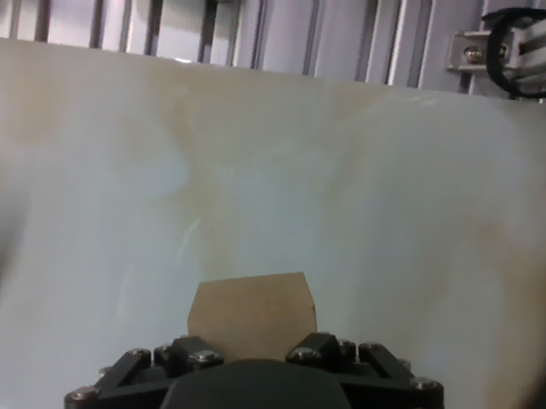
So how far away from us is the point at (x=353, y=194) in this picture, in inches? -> 15.8 in
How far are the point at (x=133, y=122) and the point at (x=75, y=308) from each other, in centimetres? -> 15.0 cm
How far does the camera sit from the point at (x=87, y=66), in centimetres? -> 38.0 cm
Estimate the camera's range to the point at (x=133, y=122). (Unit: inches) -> 15.2 in
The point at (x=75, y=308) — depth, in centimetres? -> 39.4 cm
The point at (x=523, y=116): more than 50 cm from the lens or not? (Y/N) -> N
